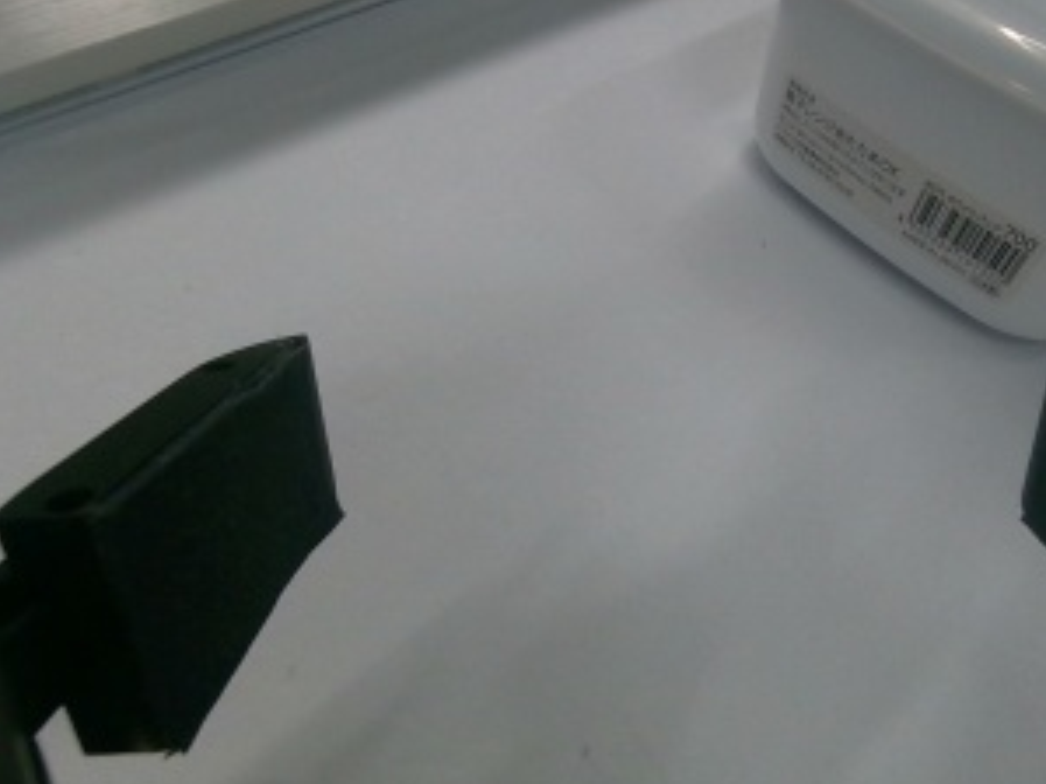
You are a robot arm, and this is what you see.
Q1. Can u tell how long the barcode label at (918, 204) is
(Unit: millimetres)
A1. I'd put the barcode label at (918, 204) at 67 millimetres.

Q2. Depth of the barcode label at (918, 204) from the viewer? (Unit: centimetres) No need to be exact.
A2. It's about 17 centimetres away.

